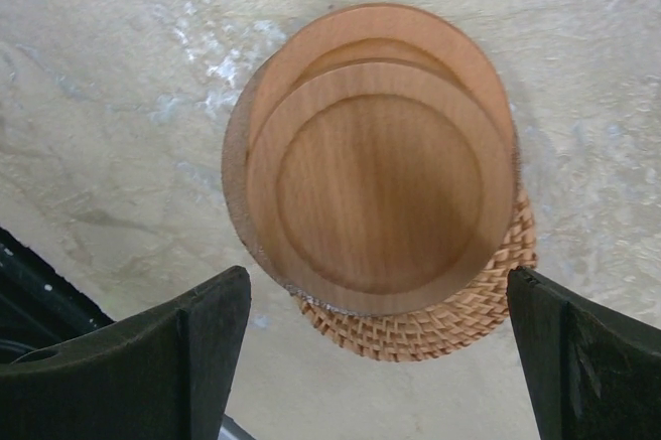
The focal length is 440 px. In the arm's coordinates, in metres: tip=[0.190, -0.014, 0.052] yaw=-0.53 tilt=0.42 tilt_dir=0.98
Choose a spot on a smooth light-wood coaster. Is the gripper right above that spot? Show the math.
Smooth light-wood coaster: at (379, 205)
Where the gripper would land: (377, 263)
Gap right in the image ≈ 0.001 m
Gap up in the image ≈ 0.022 m
Image right, in the arm's axes = (cos(yaw), sin(yaw)) = (cos(-0.53), sin(-0.53)) = (0.863, -0.506)
Image up, in the arm's axes = (-sin(yaw), cos(yaw)) = (0.506, 0.863)
Move = gap right × image right + gap up × image up = 0.001 × (0.863, -0.506) + 0.022 × (0.506, 0.863) = (0.012, 0.018) m
Goal = tip + move = (0.190, -0.014) + (0.012, 0.018) = (0.202, 0.004) m
Distance to move = √(0.012² + 0.018²) = 0.022 m
Lined up (within 0.02 m)? 0.022 ≥ 0.02, so no
